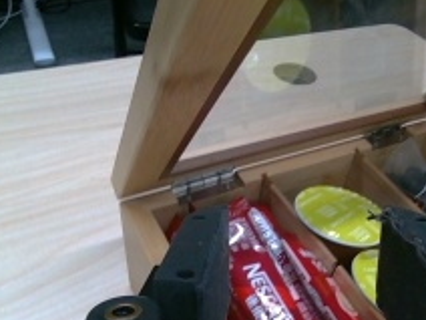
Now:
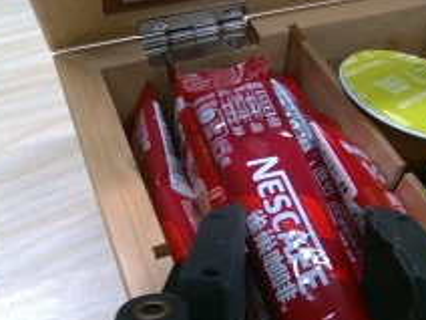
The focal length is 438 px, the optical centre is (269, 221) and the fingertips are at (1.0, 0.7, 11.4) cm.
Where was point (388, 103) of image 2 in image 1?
[325, 224]
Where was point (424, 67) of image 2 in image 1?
[347, 196]
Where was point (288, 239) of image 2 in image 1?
[271, 310]
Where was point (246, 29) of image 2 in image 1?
[234, 176]
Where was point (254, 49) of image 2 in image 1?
[240, 190]
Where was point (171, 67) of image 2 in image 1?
[192, 205]
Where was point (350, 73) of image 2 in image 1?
[301, 204]
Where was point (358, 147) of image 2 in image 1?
[309, 251]
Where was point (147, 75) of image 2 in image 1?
[176, 211]
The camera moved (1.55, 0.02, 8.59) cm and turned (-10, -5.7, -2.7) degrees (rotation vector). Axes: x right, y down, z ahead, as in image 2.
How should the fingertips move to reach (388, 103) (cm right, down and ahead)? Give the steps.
Same point in image 1: (325, 224)
Lens distortion: small
With the camera's turn undone = (325, 224) rotated by (10, 5.7, 2.7) degrees = (373, 150)
Parallax in y = 150 − 103 = 47 px
Pixels from centre = 150 − 221 = -71 px
Depth = (focal length × move down − pixels from centre × move ahead) ÷ parallax = (438 × 0.02 − (-71) × 8.59) ÷ 47 = (8.76 − (-609.89)) ÷ 47 = 618.65 ÷ 47 = 13.2 cm
Right of the camera = (x − centre x) × depth ÷ focal length = (388 − 269) × 13.2 ÷ 438 = 3.6 cm
Down from the camera = (y − centre y) × depth ÷ focal length = (103 − 221) × 13.2 ÷ 438 = -3.6 cm
Offset = (right, down, depth) − fingertips = (3.6, -3.6, 13.2) − (1.0, 0.7, 11.4) = (2.6, -4.3, 1.8) cm
Between the fingers? no
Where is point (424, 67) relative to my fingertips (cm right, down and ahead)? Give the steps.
Same point in image 1: (347, 196)
Lens distortion: small
With the camera's turn undone = (347, 196) rotated by (10, 5.7, 2.7) degrees = (399, 121)
Parallax in y = 121 − 67 = 54 px
Pixels from centre = 121 − 221 = -100 px
Depth = (focal length × move down − pixels from centre × move ahead) ÷ parallax = (438 × 0.02 − (-100) × 8.59) ÷ 54 = (8.76 − (-859)) ÷ 54 = 867.76 ÷ 54 = 16.1 cm
Right of the camera = (x − centre x) × depth ÷ focal length = (424 − 269) × 16.1 ÷ 438 = 5.7 cm
Down from the camera = (y − centre y) × depth ÷ focal length = (67 − 221) × 16.1 ÷ 438 = -5.7 cm
Offset = (right, down, depth) − fingertips = (5.7, -5.7, 16.1) − (1.0, 0.7, 11.4) = (4.7, -6.4, 4.7) cm
Between the fingers? no
